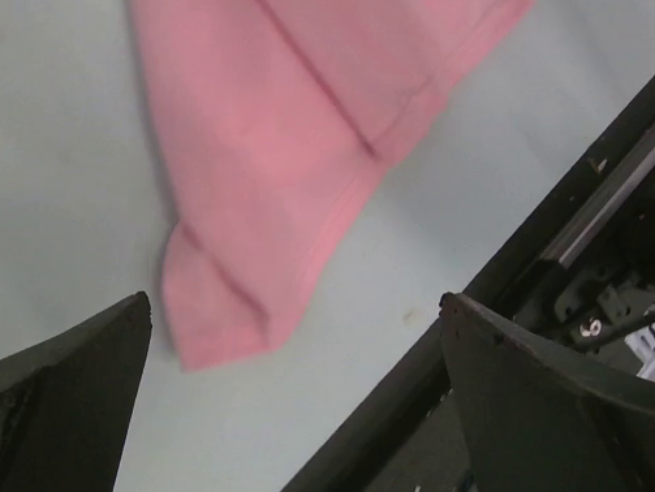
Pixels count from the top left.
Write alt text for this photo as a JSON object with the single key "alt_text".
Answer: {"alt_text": "A folded pink cloth on a pale surface with a dark edge, seen from above between two dark gripper jaws."}
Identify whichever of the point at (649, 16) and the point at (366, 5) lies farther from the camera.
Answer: That's the point at (649, 16).
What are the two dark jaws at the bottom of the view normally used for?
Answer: Gripping and picking up objects
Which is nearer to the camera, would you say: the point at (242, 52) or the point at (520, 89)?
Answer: The point at (242, 52) is the nearer one.
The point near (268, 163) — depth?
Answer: The camera is 292 millimeters from the point near (268, 163).
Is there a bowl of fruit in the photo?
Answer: No, there isn't
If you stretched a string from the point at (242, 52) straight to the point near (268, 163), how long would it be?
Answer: Approximately 63 millimeters.
